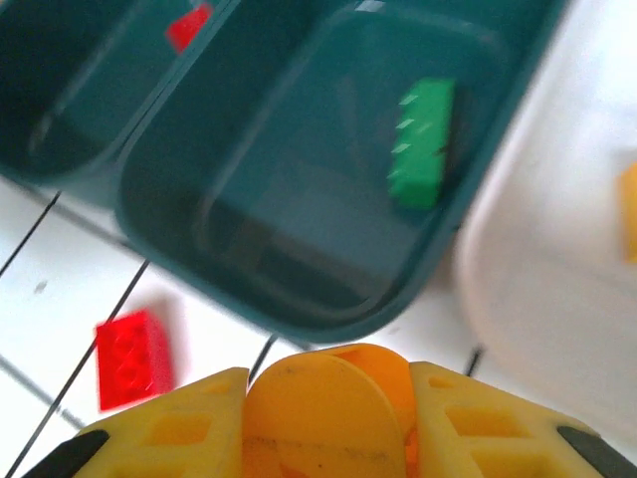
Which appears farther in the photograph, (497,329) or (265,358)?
(265,358)

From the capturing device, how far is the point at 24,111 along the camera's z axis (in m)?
0.294

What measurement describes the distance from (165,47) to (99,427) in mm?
322

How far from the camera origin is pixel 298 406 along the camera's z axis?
78 mm

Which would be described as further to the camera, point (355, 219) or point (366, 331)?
point (355, 219)

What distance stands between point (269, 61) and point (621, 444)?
278mm

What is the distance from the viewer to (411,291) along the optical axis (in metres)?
0.147

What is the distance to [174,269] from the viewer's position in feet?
0.557

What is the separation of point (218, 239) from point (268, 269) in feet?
0.129

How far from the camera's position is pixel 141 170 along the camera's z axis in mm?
204

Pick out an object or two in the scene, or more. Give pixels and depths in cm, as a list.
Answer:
- orange-yellow rounded lego (328, 398): 7.8 cm
- green lego (422, 144): 20.2 cm

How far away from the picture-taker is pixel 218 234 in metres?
0.245

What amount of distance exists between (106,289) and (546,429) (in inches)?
10.10

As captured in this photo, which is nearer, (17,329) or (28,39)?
(17,329)

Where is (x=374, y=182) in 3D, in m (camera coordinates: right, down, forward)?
(0.034, -0.036, 0.236)

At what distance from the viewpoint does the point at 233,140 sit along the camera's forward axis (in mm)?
257

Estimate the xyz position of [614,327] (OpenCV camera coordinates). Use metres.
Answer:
(0.142, 0.040, 0.186)

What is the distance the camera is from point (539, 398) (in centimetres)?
18.4
